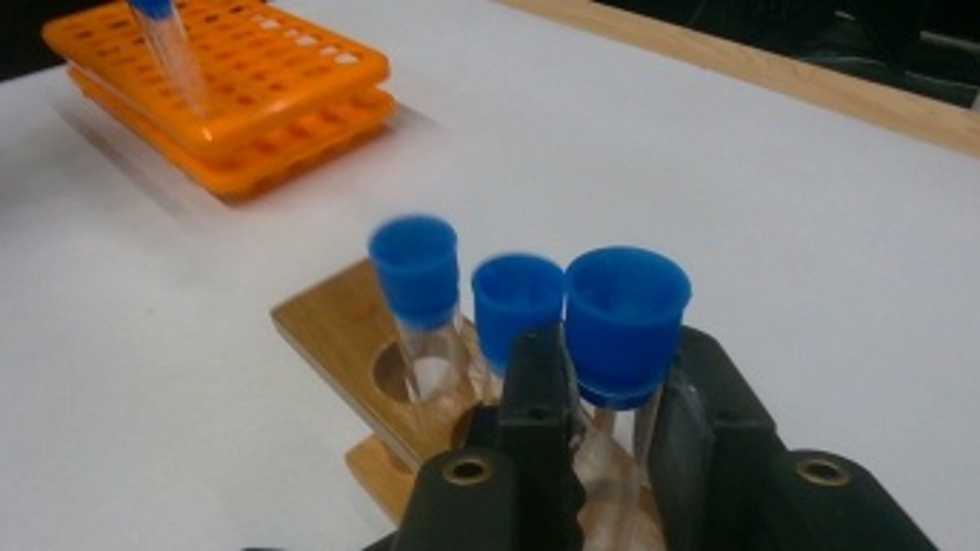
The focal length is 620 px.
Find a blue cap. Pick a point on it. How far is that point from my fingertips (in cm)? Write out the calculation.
Where the fingertips would meet: at (596, 378), depth ≈ 11.2 cm
Blue cap: at (412, 246), depth ≈ 11.6 cm
Ahead = object depth − fingertip depth = 11.6 − 11.2 = 0.4 cm
Right of the fingertips ≈ -3.4 cm
Down from the fingertips ≈ -2.4 cm
Total distance = √(ahead² + right² + down²) = √(0.4² + (-3.4)² + (-2.4)²) = 4.2 cm
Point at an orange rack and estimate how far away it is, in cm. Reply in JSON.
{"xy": [298, 104], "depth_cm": 33.5}
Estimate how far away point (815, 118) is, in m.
0.387
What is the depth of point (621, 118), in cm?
39.7
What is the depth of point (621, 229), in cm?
31.9
